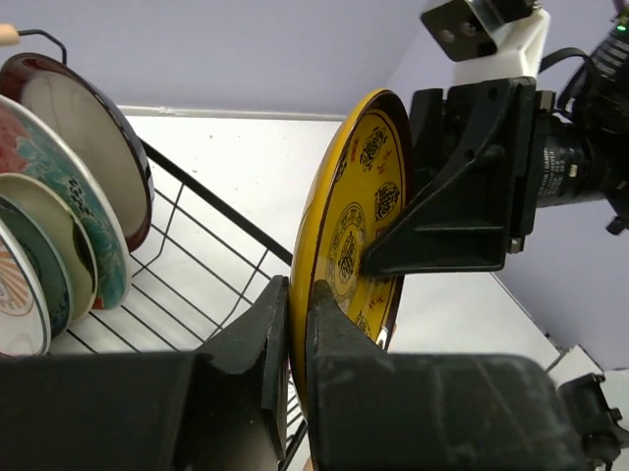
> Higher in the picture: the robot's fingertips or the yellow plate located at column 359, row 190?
the yellow plate located at column 359, row 190
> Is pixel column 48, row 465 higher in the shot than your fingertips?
no
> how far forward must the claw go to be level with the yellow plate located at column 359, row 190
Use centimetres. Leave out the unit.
5.2
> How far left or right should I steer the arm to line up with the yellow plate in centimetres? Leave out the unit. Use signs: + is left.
-2.6
